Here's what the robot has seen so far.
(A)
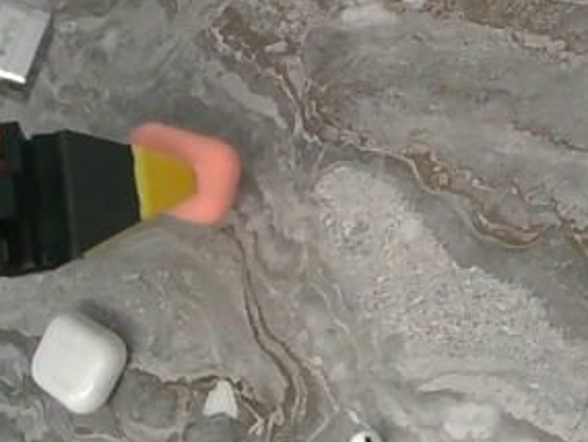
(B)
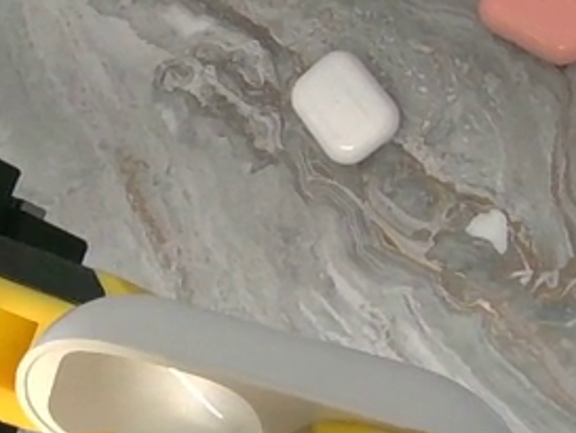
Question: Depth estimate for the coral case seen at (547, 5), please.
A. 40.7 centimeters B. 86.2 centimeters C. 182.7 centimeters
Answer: A.

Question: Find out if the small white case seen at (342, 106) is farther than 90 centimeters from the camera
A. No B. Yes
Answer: A.

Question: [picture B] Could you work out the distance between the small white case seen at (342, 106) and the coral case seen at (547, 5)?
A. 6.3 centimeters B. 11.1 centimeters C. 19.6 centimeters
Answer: B.

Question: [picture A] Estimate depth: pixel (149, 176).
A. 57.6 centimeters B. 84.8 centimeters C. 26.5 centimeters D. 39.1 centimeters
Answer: D.

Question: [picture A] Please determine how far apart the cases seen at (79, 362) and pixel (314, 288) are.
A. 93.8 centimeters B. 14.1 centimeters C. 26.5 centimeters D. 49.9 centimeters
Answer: B.

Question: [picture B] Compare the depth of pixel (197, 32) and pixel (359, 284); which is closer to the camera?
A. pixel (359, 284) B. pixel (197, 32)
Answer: A.

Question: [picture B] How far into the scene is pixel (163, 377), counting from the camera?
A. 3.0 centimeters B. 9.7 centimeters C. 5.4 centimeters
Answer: B.

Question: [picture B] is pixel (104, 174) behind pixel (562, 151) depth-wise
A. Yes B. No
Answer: A.

